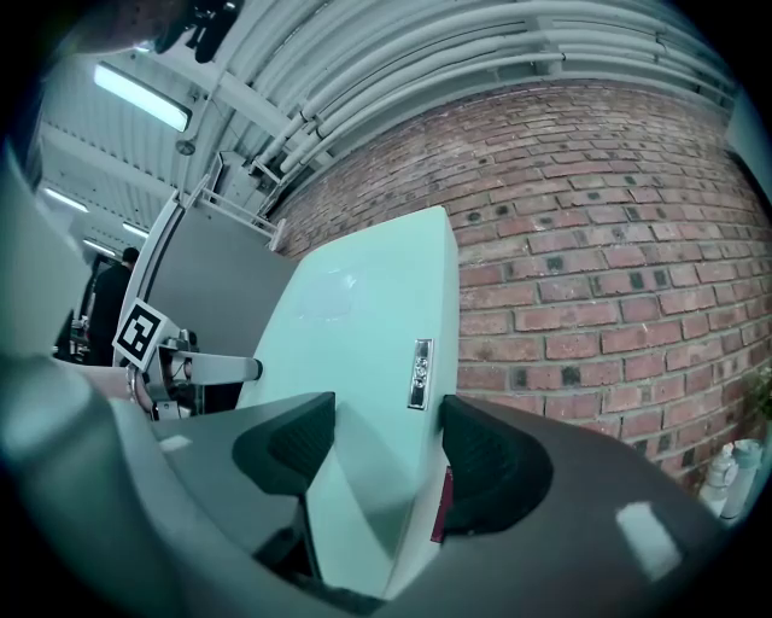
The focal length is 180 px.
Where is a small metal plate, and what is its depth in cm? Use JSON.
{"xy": [422, 359], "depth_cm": 9.2}
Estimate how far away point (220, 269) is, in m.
0.407
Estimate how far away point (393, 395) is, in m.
0.087
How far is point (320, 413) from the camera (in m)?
0.075
